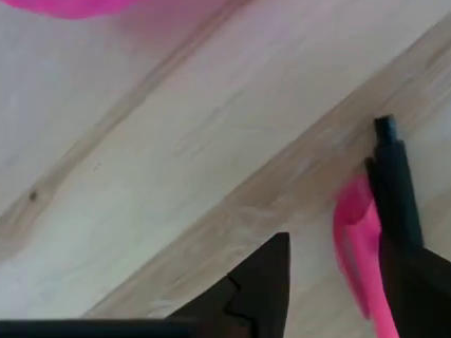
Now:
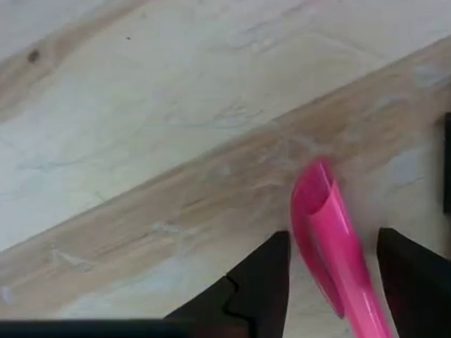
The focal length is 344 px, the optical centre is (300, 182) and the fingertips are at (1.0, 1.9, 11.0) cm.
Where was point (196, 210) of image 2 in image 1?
[182, 284]
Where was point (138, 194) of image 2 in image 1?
[134, 282]
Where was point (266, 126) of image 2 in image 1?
[217, 206]
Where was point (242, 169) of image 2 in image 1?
[208, 244]
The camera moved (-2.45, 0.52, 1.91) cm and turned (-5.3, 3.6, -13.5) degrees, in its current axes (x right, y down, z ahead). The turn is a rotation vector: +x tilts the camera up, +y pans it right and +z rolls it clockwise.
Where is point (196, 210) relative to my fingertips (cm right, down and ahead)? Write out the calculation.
In image 1: (182, 284)
Lens distortion: small
With the camera's turn undone = (182, 284) rotated by (5.3, -3.6, 13.5) degrees = (143, 220)
Disparity in x = 143 - 196 = -53 px
Pixels from centre = 143 - 300 = -157 px
Depth = (focal length × move right - pixels from centre × move ahead) / disparity = (344 × (-2.45) - (-157) × 1.91) / (-53) = (-842.8 - (-299.87)) / (-53) = -542.93 / (-53) = 10.2 cm
Right of the camera = (x - centre x) × depth / focal length = (196 - 300) × 10.2 / 344 = -3.1 cm
Down from the camera = (y - centre y) × depth / focal length = (210 - 182) × 10.2 / 344 = 0.8 cm
From the fingertips = (right, down, depth) - fingertips = (-3.1, 0.8, 10.2) - (1.0, 1.9, 11.0) = (-4.1, -1.1, -0.8) cm
Would closing now pinch that exact spot? maybe
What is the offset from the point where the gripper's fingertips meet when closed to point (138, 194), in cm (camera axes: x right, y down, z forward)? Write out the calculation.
In image 1: (134, 282)
Lens distortion: small
With the camera's turn undone = (134, 282) rotated by (5.3, -3.6, 13.5) degrees = (94, 207)
Disparity in x = 94 - 138 = -44 px
Pixels from centre = 94 - 300 = -206 px
Depth = (focal length × move right - pixels from centre × move ahead) / disparity = (344 × (-2.45) - (-206) × 1.91) / (-44) = (-842.8 - (-393.46)) / (-44) = -449.34 / (-44) = 10.2 cm
Right of the camera = (x - centre x) × depth / focal length = (138 - 300) × 10.2 / 344 = -4.8 cm
Down from the camera = (y - centre y) × depth / focal length = (194 - 182) × 10.2 / 344 = 0.4 cm
From the fingertips = (right, down, depth) - fingertips = (-4.8, 0.4, 10.2) - (1.0, 1.9, 11.0) = (-5.8, -1.5, -0.8) cm
Would closing now pinch that exact spot? no
